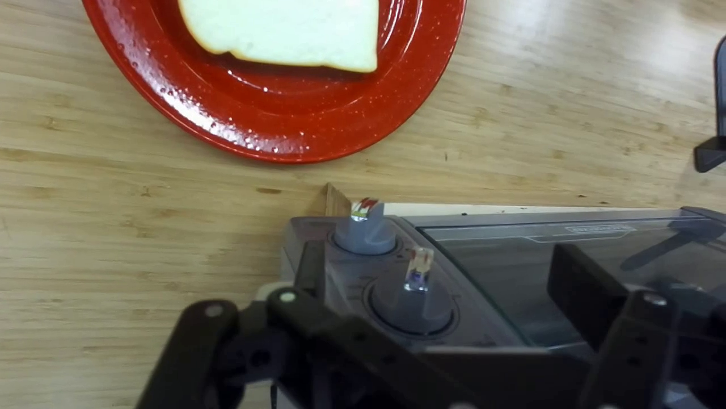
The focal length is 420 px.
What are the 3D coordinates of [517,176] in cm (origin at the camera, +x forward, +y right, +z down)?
(39.9, 14.8, -2.9)

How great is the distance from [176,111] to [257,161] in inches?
2.64

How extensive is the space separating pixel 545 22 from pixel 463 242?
23.0cm

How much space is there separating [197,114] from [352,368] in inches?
9.31

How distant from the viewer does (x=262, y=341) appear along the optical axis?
112 mm

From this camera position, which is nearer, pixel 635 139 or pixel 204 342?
pixel 204 342

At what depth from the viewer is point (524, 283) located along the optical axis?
21.9 cm

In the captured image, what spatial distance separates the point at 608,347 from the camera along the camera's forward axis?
0.089 meters

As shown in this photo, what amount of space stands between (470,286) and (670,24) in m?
0.385

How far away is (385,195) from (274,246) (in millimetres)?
102

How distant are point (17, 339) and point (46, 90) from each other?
6.96 inches

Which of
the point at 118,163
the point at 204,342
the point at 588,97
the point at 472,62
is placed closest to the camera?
the point at 204,342

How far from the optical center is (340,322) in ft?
0.319

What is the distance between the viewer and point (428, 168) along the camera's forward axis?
1.195 feet

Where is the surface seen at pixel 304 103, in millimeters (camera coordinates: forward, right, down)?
(307, -43, -76)

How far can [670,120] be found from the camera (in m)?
0.444

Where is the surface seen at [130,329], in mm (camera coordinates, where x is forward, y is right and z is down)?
(320, -178, 94)

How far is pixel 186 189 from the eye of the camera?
30.2 cm

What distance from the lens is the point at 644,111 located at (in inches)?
16.84

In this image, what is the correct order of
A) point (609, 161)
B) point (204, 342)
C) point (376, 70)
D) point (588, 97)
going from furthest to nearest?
point (609, 161)
point (588, 97)
point (376, 70)
point (204, 342)

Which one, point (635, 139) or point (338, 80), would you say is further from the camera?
point (635, 139)

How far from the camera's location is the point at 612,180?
17.45 inches

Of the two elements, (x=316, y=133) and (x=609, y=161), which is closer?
(x=316, y=133)
